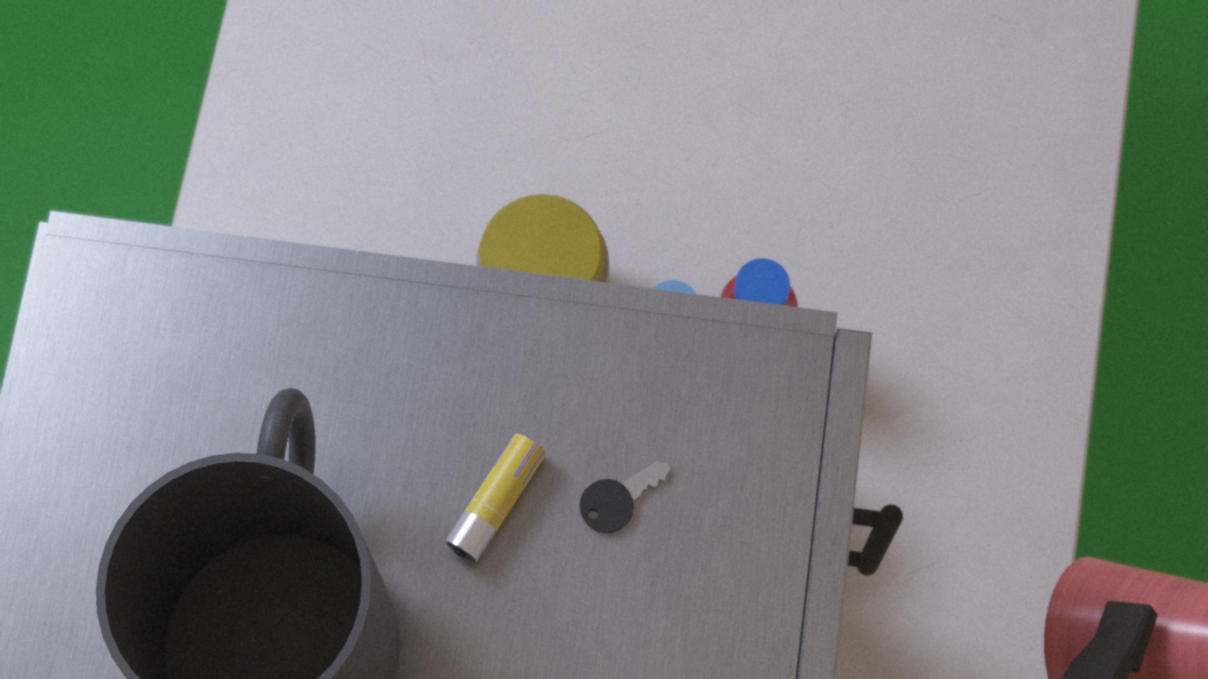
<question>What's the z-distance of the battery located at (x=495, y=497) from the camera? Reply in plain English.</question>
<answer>The depth is 87.6 cm.</answer>
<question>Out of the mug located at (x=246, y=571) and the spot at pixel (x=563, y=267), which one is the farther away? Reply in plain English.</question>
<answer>The spot at pixel (x=563, y=267) is deeper.</answer>
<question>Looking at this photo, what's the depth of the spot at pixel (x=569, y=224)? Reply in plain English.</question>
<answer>It's about 129.3 cm away.</answer>
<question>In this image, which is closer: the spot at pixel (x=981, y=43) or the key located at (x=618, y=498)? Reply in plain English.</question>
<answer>That's the key located at (x=618, y=498).</answer>
